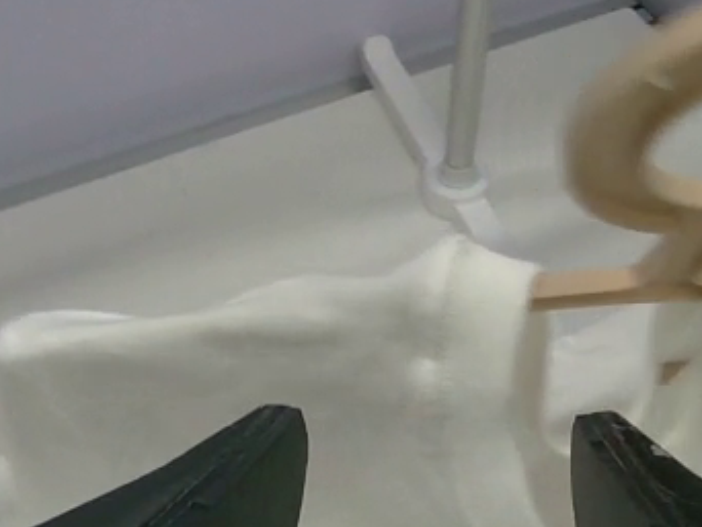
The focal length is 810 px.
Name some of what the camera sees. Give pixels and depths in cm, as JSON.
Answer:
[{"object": "white t-shirt", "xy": [327, 382], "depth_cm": 23.5}]

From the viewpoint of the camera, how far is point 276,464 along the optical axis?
0.420ft

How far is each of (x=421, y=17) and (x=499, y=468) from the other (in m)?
0.644

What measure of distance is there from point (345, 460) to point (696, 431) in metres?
0.111

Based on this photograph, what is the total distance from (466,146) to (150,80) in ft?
0.874

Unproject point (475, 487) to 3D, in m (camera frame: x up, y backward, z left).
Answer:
(-0.067, -0.232, -0.037)

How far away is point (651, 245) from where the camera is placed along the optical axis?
67.7 cm

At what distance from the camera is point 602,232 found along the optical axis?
2.250 feet

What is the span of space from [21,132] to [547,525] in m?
0.577

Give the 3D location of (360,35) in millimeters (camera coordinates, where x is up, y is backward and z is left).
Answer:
(212, -777, -11)

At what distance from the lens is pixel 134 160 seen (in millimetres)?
721

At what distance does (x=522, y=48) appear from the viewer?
2.724ft

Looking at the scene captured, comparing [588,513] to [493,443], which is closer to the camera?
[588,513]

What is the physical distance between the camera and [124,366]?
238 millimetres

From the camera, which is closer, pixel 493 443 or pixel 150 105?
pixel 493 443

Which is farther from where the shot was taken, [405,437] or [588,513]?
[405,437]

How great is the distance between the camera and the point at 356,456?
25.6 centimetres

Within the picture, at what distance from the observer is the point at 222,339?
9.02 inches
